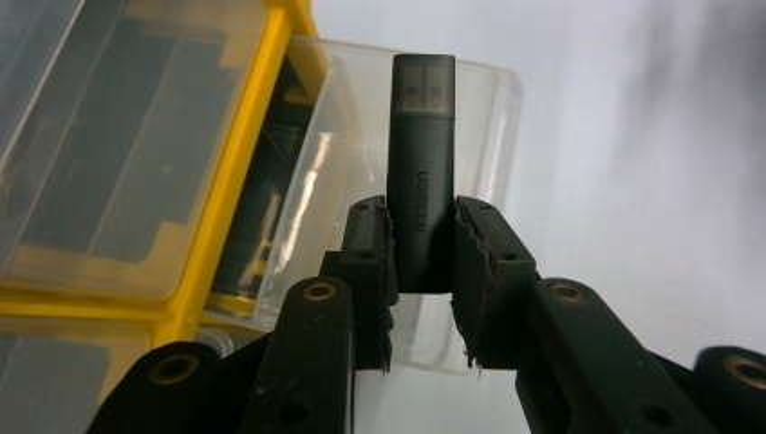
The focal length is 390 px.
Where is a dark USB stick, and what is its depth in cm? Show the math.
Pixel: (421, 136)
Endpoints: (418, 292), (422, 55)
Size in pixels = √((422 − 418)² + (292 − 55)²) = 237 px
Physical size ≈ 5.2 cm
Depth = focal length × physical size ÷ size in pixels = 390 × 5.2 ÷ 237 = 8.6 cm
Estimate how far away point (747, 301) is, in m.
0.215
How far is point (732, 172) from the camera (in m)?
0.234
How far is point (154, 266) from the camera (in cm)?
12.3
